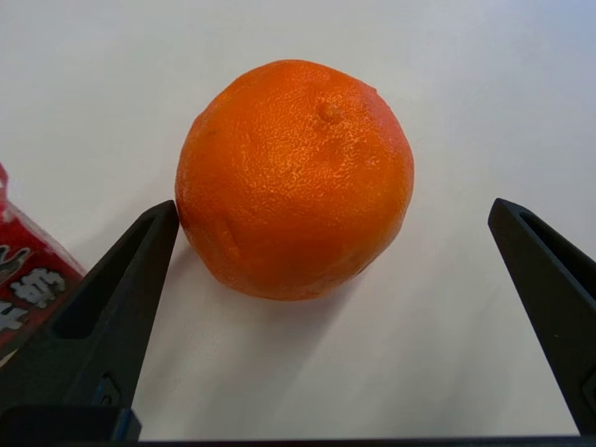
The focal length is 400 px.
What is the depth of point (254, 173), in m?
0.088
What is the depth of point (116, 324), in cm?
7.7
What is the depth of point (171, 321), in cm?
14.8
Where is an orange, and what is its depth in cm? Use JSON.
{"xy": [295, 171], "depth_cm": 8.7}
